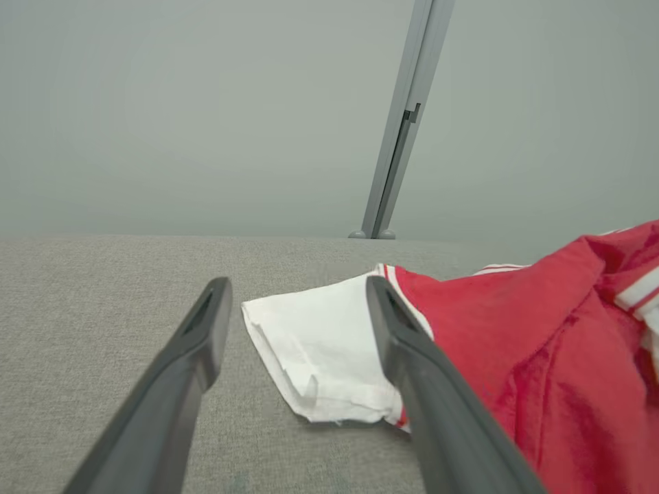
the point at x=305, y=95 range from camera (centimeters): 58.9
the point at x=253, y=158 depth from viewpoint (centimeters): 62.0
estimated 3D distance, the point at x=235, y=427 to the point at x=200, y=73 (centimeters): 54.2
